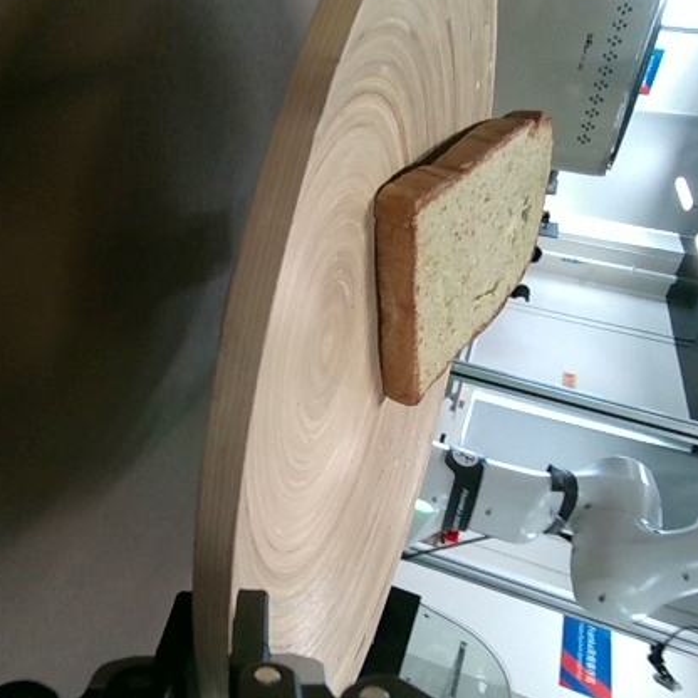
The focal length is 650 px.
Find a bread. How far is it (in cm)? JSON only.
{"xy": [455, 217], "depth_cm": 22.5}
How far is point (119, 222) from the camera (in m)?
0.19
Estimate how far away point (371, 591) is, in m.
0.32
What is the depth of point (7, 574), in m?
0.18
